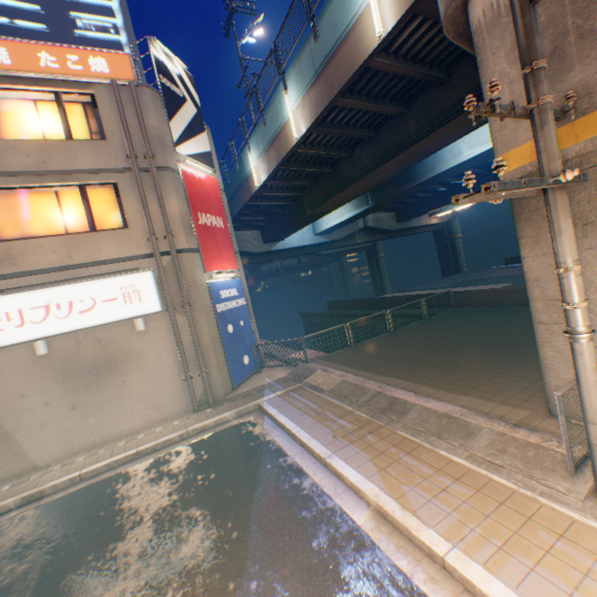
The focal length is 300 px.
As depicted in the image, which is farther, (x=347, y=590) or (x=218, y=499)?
(x=218, y=499)

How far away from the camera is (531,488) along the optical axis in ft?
14.3

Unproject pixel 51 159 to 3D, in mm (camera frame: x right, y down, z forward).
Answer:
(-7755, -4384, 9383)

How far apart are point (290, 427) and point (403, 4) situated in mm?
10712

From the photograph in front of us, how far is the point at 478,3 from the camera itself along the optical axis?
16.7 feet

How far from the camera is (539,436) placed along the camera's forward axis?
5074mm

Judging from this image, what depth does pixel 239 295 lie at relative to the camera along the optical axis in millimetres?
13664

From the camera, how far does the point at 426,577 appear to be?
12.1ft

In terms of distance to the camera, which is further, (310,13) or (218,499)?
(310,13)

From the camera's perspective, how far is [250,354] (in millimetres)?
13586

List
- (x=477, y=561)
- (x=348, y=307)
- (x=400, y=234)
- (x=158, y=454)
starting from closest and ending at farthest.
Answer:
(x=477, y=561) < (x=158, y=454) < (x=348, y=307) < (x=400, y=234)

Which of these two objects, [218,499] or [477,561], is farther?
[218,499]

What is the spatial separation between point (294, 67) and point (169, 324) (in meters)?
10.6

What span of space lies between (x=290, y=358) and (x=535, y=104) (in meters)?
12.3

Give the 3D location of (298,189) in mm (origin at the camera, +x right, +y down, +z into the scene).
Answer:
(30, -6889, 18922)

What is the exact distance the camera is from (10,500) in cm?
739

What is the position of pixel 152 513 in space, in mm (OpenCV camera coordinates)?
(-2953, 4350, 6039)

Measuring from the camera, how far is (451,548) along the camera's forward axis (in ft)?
12.3

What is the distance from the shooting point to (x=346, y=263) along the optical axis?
73125 millimetres

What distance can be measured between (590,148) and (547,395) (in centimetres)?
425

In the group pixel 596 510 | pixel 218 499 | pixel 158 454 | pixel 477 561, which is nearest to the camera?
pixel 477 561

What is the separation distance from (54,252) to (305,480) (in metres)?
9.84

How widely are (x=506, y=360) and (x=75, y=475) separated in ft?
40.3
